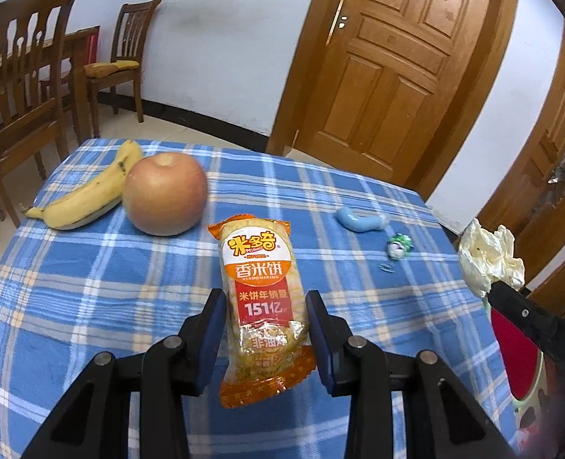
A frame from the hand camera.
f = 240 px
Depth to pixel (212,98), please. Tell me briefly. 130.4 cm, roughly.
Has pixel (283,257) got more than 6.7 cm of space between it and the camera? Yes.
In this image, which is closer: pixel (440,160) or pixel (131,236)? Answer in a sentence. Pixel (131,236) is nearer.
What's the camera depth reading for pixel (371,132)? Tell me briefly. Roughly 134.4 cm.
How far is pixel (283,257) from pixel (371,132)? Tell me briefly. Close to 146.8 cm.
